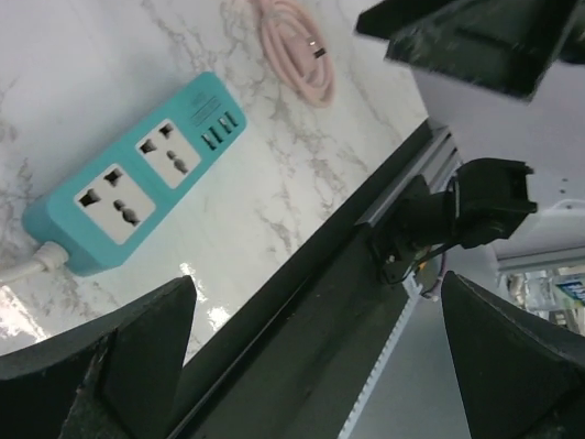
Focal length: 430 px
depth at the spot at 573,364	0.070 metres
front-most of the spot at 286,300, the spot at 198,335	The spot at 198,335
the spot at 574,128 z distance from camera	0.670 metres
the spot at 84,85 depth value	0.272 metres
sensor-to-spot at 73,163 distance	0.256 metres
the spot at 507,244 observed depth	0.802 metres
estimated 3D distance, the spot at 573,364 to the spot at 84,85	0.287 metres
